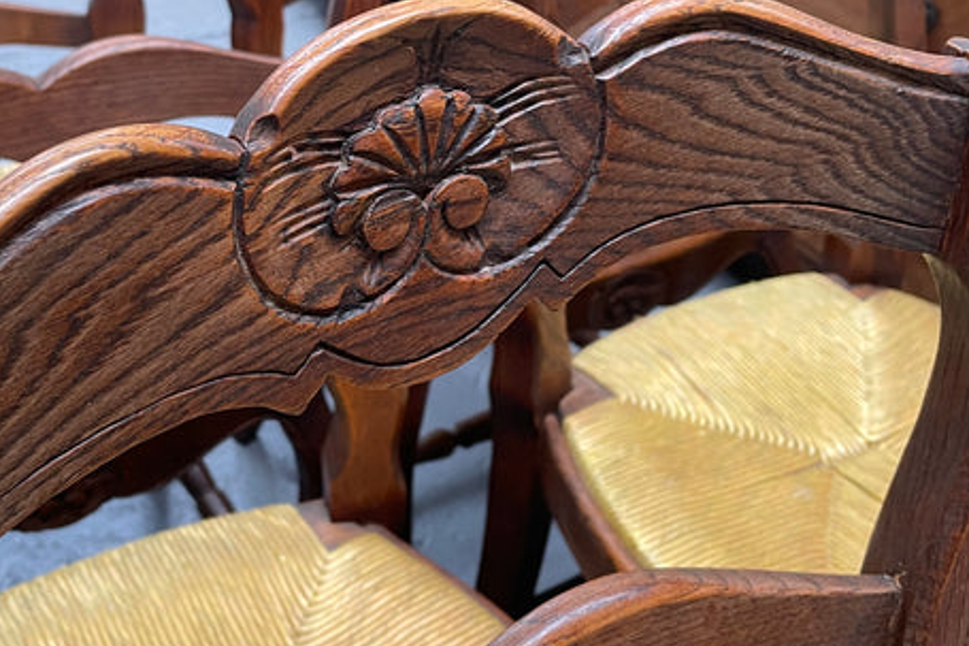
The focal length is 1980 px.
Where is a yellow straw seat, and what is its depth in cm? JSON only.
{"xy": [754, 427], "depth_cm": 119.1}
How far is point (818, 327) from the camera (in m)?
1.276
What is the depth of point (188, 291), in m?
0.703
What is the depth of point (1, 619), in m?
1.054
